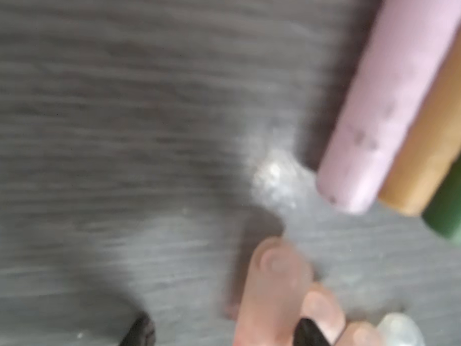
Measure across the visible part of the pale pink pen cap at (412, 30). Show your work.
Real size ≈ 1.3 cm
Edge pixels: (377, 14), (449, 47)
Apparent size = √((449 - 377)² + (47 - 14)²) = 79 px
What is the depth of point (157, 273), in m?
0.086
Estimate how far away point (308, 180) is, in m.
0.084
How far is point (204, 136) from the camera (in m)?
0.069
